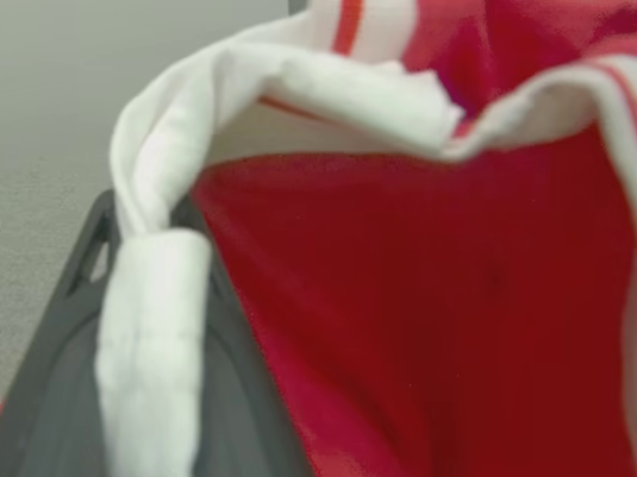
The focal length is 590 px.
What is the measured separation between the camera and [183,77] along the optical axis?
0.09 meters

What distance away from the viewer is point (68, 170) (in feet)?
1.18

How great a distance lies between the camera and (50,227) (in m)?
0.30

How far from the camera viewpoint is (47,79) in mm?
651

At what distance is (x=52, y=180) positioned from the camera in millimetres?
352

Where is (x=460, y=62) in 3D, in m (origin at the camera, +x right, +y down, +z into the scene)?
(0.022, -0.029, 0.101)

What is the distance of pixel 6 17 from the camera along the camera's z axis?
1.977 feet

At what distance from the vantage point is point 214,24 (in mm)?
595

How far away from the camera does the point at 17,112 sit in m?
0.69

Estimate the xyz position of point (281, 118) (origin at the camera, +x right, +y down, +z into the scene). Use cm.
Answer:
(-0.6, -1.9, 9.5)

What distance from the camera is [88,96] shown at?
0.66 meters
